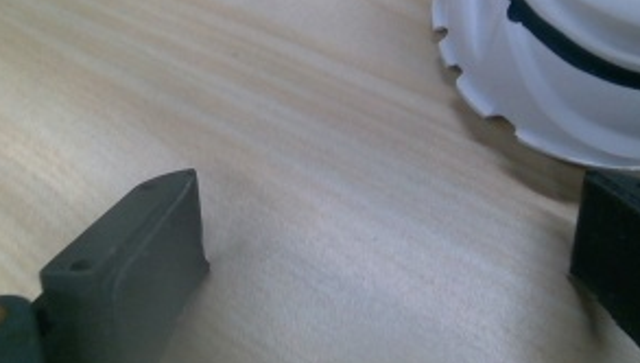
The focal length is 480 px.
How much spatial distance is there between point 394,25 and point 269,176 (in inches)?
2.25

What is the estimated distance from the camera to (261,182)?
0.376 feet

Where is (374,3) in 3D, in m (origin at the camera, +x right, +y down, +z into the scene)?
(0.016, -0.052, 0.137)

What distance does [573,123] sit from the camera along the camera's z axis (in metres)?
0.094

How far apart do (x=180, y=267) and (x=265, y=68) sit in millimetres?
67

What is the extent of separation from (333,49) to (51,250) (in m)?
0.085

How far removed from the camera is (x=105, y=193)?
11.6 cm

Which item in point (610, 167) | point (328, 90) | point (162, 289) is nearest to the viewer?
point (162, 289)

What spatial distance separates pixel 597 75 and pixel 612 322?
5.0 centimetres

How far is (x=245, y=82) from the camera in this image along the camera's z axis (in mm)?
128

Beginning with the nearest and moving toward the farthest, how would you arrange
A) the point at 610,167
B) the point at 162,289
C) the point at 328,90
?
the point at 162,289
the point at 610,167
the point at 328,90

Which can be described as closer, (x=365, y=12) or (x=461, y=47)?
(x=461, y=47)

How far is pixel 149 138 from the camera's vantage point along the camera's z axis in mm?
122

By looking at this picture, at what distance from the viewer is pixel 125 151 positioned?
0.121m

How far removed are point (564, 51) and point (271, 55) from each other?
74 mm

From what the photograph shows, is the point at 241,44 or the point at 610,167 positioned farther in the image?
the point at 241,44

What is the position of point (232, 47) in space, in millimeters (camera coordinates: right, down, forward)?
(-24, -38, 133)

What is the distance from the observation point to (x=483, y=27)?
0.105 meters

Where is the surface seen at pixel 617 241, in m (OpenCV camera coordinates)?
(0.049, 0.010, 0.076)

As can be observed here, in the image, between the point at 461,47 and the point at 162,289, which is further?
the point at 461,47

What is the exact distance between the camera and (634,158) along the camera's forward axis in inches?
3.73

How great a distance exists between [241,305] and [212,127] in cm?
4.5

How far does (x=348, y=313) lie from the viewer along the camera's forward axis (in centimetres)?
10.0
